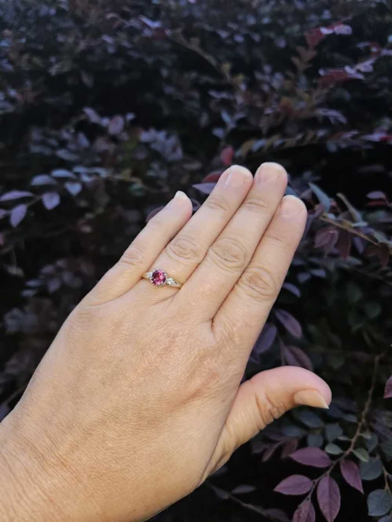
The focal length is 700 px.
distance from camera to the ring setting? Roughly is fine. about 14 inches
